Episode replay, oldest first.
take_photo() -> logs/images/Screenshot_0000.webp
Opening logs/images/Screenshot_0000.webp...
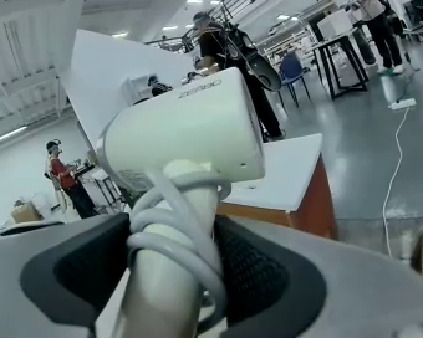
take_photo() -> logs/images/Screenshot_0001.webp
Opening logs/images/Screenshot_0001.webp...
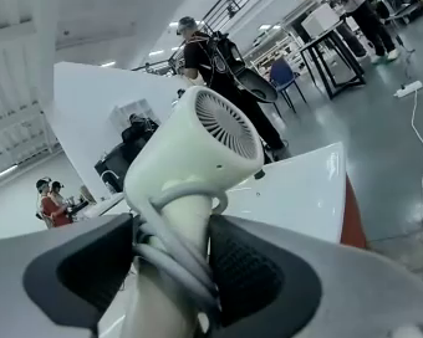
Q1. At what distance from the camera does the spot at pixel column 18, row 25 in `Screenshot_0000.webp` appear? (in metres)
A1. Approx. 0.95 m.

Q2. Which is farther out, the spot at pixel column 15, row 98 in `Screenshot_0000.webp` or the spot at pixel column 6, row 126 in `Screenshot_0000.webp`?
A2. The spot at pixel column 6, row 126 in `Screenshot_0000.webp`.

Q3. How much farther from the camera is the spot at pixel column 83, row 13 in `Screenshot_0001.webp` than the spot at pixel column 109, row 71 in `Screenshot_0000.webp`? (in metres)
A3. 0.47 m.

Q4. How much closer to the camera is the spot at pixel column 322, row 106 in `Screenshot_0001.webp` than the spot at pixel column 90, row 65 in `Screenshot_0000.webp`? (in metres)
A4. 0.69 m.

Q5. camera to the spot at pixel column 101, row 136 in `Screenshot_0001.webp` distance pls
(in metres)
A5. Approx. 3.07 m.

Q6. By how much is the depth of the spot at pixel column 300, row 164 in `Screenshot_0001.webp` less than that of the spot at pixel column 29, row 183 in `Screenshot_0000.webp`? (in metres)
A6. 2.72 m.

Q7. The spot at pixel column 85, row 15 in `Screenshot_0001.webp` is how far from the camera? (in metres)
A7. Approx. 3.74 m.

